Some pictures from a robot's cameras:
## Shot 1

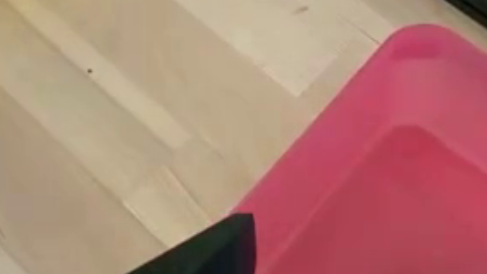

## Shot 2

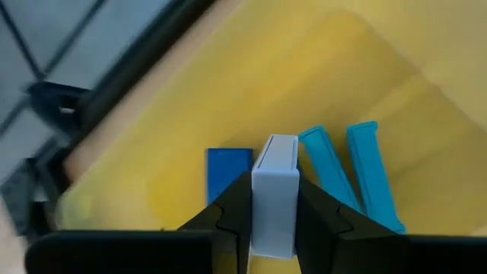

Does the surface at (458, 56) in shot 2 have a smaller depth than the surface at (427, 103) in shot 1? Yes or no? Yes
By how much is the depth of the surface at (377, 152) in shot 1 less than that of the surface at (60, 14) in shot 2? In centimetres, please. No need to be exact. 125
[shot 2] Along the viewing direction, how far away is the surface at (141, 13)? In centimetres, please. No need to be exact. 122
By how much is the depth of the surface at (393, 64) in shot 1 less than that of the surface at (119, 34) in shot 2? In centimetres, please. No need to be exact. 111
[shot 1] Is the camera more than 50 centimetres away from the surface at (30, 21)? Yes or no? No
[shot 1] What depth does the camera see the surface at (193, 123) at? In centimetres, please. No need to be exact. 29
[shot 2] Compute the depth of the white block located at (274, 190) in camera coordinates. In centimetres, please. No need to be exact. 8
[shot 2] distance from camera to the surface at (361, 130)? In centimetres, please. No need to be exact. 14
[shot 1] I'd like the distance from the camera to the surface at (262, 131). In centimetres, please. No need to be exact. 28
